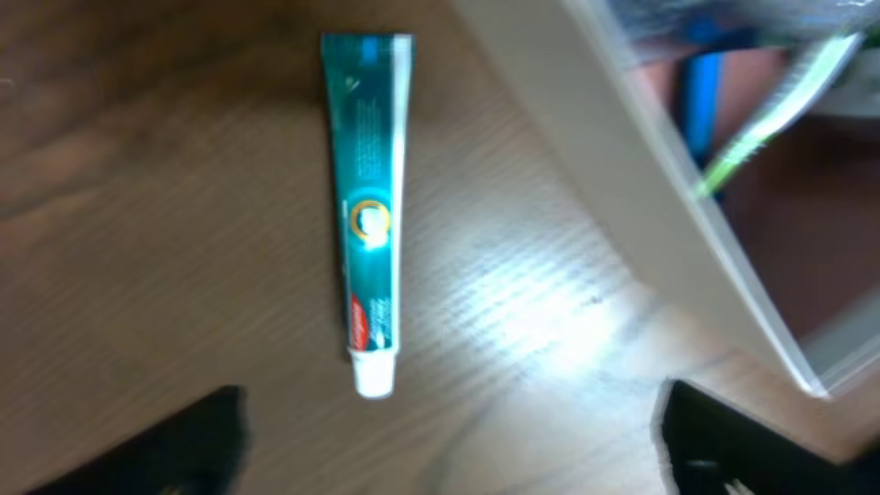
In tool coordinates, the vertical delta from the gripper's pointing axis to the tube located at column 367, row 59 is 0.062 m up.
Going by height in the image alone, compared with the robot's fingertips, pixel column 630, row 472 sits lower.
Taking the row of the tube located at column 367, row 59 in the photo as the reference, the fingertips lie below it.
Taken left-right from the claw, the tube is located 0.027 m left.
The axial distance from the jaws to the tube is 0.106 m.
